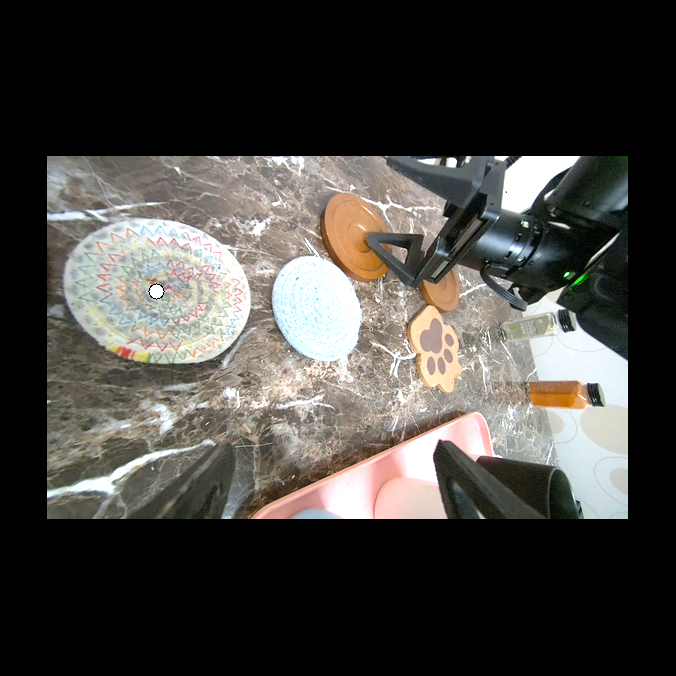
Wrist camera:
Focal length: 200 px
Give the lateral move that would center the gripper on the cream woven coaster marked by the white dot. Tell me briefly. From here, 12.6 centimeters left.
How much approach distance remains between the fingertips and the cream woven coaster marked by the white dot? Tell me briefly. 8.5 centimeters in the pointing direction.
